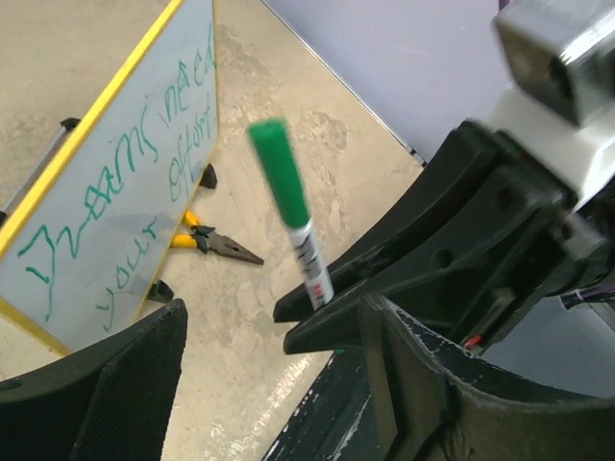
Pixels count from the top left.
fingertip-to-whiteboard @ (80, 244) lateral offset (cm; use signs: + is right): -12.6
finger-to-green cap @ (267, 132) gap (cm): 6.0
